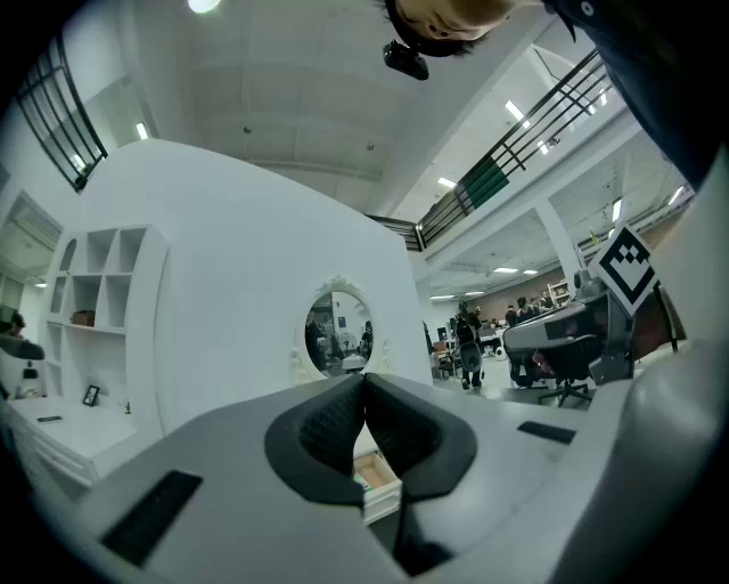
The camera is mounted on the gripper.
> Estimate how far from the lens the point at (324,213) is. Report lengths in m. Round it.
1.3
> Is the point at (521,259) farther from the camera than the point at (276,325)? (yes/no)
Yes.
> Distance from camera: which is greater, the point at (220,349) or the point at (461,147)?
point at (461,147)
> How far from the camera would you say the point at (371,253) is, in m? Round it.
1.3
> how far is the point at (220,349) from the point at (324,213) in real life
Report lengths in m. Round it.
1.2
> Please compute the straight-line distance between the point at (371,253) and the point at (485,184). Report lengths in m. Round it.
3.4
